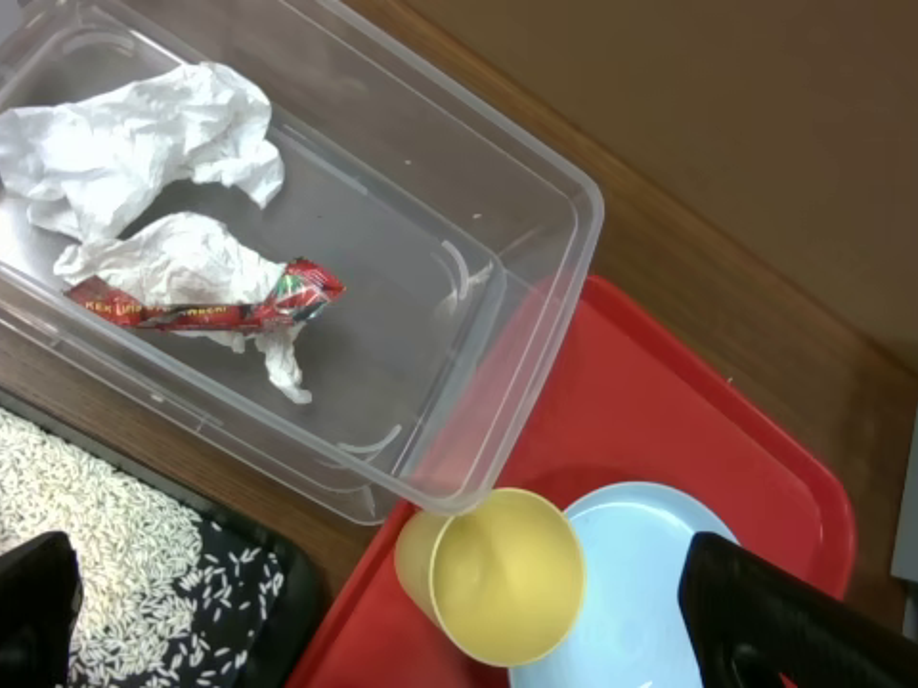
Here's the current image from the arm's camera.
* **the plate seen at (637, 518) from gripper fingertips:** 35.0 cm
* **the yellow cup forward separation from fingertips along the gripper's axis:** 16.6 cm
* **Image vertical correction to aim the gripper at the yellow cup:** down
* **fingertip approach distance the red tray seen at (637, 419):** 28.0 cm
* **forward gripper travel left to the red wrapper:** 21.3 cm
* **the red tray lateral offset from the fingertips:** 16.9 cm right
